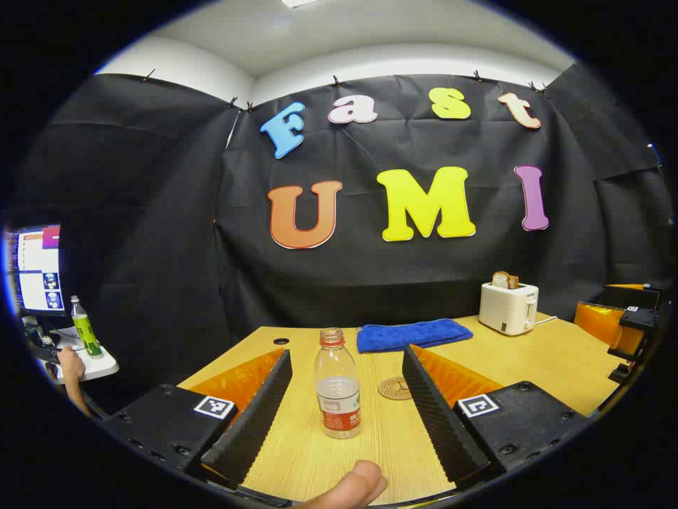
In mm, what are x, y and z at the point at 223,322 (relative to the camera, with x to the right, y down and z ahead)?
(-450, 294, 756)

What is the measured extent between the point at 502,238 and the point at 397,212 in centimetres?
41.5

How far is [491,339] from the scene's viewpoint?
0.497 m

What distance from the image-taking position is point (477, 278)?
0.678 metres

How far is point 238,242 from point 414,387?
844 mm

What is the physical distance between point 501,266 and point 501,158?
1.719 ft

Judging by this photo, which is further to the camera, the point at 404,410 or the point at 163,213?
the point at 163,213

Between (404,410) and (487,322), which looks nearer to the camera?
(404,410)

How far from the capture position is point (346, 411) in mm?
217

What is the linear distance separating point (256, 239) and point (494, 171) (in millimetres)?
987

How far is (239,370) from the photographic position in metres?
0.109

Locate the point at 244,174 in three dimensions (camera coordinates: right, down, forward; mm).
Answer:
(-414, -394, 863)

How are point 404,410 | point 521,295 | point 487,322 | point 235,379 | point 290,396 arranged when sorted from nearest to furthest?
point 235,379
point 404,410
point 290,396
point 521,295
point 487,322

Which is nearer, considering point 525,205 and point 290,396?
point 290,396

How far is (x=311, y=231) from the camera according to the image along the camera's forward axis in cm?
79.1

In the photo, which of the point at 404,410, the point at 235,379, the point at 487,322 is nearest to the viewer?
the point at 235,379

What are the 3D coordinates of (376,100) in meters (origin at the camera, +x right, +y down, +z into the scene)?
(0.157, -0.792, 0.789)

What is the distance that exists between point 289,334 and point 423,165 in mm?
829

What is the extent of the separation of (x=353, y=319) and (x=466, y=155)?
32.77 inches

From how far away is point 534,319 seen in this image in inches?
17.37

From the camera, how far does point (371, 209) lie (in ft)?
2.476

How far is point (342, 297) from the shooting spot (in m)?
0.749

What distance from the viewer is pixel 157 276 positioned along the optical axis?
600mm
